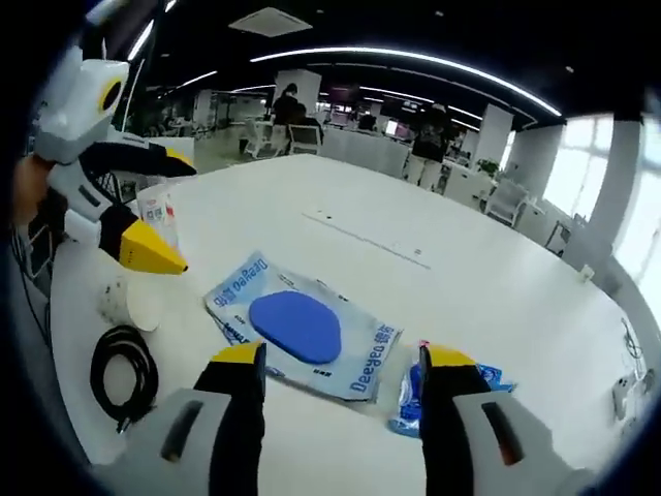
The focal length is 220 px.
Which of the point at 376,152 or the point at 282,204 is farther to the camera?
the point at 376,152

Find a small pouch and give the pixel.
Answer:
(485, 380)

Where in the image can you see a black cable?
(122, 374)

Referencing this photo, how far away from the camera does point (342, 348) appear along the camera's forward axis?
0.21 meters

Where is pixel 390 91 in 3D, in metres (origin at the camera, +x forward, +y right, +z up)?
(4.125, 1.210, 3.867)

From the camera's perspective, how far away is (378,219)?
503 millimetres

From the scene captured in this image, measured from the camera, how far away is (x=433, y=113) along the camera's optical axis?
6.430ft

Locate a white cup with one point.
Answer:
[129,302]

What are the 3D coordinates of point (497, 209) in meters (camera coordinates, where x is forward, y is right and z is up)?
(2.284, 2.052, 0.553)

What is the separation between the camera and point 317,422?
0.15m

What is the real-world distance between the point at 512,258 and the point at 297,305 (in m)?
0.60

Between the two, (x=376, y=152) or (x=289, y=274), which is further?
(x=376, y=152)

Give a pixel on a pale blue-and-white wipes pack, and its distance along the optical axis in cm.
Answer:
[302,329], 21.8 cm

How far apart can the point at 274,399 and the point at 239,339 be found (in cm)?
7.1

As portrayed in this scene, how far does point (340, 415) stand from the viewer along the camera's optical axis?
155 millimetres

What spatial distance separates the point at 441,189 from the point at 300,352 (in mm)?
3048

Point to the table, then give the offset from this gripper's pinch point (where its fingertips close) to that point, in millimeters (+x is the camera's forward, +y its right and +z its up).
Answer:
[496,279], offset (254, 325, -6)

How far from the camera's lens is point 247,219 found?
0.40 meters

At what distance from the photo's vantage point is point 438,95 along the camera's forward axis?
3.81m

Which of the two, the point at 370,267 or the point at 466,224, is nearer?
the point at 370,267

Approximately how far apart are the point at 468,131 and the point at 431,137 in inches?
126.42

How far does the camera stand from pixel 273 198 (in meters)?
0.51
